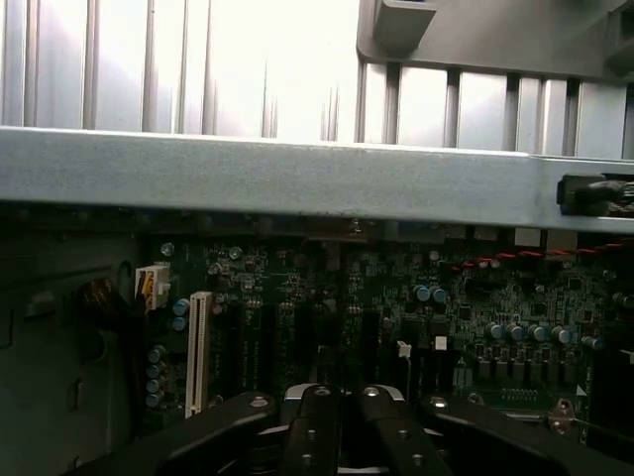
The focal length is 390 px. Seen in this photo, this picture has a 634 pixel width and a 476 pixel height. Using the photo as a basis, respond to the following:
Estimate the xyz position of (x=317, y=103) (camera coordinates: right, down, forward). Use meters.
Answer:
(0.001, -0.091, 0.255)

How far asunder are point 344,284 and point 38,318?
153 millimetres

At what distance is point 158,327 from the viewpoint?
0.238 m

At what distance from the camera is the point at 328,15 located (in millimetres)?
253

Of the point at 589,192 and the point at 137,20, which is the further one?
the point at 137,20

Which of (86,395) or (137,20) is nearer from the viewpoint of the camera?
(86,395)

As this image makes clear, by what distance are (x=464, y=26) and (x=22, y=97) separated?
0.291 m

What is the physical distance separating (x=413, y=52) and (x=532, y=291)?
0.168 metres

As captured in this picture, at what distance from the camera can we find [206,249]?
23.8 cm

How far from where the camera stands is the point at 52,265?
16.0 cm

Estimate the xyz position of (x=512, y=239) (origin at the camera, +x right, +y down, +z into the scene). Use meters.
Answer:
(0.107, -0.002, 0.211)

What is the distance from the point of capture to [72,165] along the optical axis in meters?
0.087

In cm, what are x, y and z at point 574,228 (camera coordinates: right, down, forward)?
(6.0, -0.3, 8.9)

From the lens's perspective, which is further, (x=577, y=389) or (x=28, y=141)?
(x=577, y=389)

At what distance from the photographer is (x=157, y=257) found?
23.8 centimetres

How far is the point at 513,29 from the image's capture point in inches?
9.85

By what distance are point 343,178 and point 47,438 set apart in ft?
0.566

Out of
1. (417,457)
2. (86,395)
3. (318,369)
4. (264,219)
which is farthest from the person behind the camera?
(318,369)

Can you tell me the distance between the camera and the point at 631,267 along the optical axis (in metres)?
0.237

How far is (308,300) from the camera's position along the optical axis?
23.8cm

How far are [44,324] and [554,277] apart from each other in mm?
270

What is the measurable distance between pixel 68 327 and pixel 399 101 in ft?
0.742

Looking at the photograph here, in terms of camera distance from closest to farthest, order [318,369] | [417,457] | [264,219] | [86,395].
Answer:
[417,457] < [264,219] < [86,395] < [318,369]
